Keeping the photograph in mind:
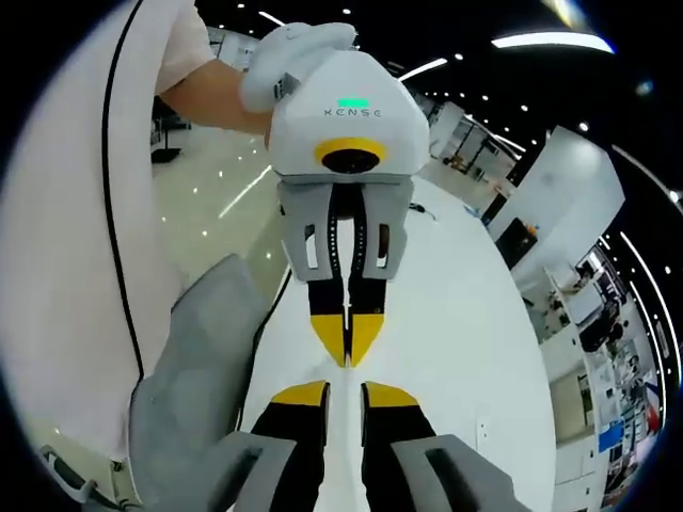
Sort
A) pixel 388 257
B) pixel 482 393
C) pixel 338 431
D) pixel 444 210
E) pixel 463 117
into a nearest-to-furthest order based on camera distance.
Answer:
pixel 388 257
pixel 338 431
pixel 482 393
pixel 444 210
pixel 463 117

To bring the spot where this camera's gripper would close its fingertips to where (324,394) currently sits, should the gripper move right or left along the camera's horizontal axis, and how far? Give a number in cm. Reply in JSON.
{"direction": "left", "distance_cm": 1.9}

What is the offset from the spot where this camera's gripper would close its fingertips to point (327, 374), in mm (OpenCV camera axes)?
(-42, 142, 288)

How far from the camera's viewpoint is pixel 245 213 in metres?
2.154

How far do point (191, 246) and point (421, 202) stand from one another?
1.844m

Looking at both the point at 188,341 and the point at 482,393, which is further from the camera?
the point at 482,393

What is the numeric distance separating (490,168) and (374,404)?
23.639ft

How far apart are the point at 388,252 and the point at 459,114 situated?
7.131m

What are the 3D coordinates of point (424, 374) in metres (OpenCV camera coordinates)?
(0.199, 0.243, 0.486)

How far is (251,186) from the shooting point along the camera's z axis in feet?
8.190

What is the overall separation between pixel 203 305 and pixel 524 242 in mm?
2969

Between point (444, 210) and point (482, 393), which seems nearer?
point (482, 393)

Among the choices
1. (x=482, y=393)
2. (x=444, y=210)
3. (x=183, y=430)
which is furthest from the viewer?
(x=444, y=210)

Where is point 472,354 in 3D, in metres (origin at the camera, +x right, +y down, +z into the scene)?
(0.400, 0.245, 0.583)

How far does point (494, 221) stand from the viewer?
9.041ft

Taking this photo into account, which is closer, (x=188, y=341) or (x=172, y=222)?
(x=188, y=341)

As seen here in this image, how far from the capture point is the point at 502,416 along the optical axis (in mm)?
459

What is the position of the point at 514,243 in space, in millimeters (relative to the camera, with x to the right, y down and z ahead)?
(2103, -388, 2144)

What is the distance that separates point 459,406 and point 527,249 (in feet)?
8.612

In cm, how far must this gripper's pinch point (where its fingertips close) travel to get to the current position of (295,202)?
10.8

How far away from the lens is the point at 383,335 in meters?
0.524

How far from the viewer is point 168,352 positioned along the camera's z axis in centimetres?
22.4

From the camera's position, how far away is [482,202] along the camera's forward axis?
4.719 metres

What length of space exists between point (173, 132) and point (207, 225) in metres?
3.186

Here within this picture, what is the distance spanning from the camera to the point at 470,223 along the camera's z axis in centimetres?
133.6

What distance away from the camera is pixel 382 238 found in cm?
14.2

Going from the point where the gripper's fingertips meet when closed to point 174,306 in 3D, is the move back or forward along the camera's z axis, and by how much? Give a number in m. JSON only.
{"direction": "forward", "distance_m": 0.122}
